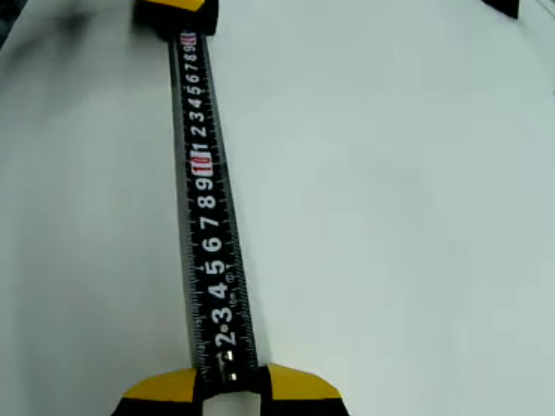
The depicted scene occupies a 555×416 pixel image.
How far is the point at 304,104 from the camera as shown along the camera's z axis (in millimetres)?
180

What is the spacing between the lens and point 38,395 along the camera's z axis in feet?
0.338

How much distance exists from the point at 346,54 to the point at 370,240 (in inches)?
5.16

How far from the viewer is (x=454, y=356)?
0.139 meters

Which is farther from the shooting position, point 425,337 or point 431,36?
point 431,36

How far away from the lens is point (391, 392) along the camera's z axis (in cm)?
13.0

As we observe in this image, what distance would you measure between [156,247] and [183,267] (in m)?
0.016

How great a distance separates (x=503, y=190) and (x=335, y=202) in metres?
0.130

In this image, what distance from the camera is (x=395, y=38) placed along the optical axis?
0.712 ft

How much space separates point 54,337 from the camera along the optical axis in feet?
0.383

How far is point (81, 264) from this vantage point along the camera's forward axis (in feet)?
0.434

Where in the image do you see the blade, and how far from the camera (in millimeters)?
(202, 190), 130 millimeters

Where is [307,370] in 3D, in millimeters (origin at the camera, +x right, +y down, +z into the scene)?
(15, 73, 130)

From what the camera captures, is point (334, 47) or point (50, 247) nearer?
point (50, 247)

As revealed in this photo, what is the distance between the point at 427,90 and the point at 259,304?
0.183 m

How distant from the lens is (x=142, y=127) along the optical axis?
0.163 m

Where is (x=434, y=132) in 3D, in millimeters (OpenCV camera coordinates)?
(104, -49, 186)

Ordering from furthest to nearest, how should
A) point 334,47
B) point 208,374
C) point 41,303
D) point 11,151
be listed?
point 334,47 > point 11,151 > point 41,303 > point 208,374
